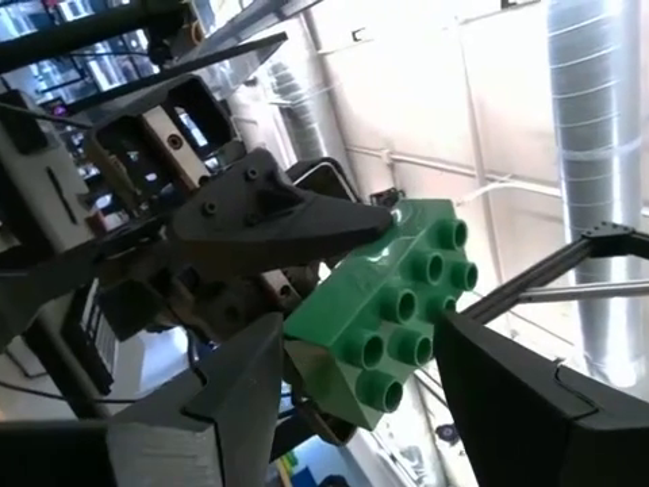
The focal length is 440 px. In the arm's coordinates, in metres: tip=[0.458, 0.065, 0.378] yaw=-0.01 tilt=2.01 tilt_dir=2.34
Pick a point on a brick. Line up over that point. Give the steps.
Brick: at (402, 298)
Spot straight below the gripper: (357, 324)
Error right in the picture ≈ 0.000 m
Error up in the picture ≈ 0.003 m
Picture right, in the arm's axes = (cos(yaw), sin(yaw)) = (cos(-0.01), sin(-0.01)) = (1.000, -0.010)
Picture up, in the arm's axes = (-sin(yaw), cos(yaw)) = (0.010, 1.000)
Move = error right * picture right + error up * picture up = 0.000 * (1.000, -0.010) + 0.003 * (0.010, 1.000) = (0.000, 0.003) m
Goal = tip + move = (0.458, 0.065) + (0.000, 0.003) = (0.458, 0.068) m
Distance to move = sqrt(0.000^2 + 0.003^2) = 0.003 m
Already lined up (within 0.02 m)? 0.003 < 0.02, so yes
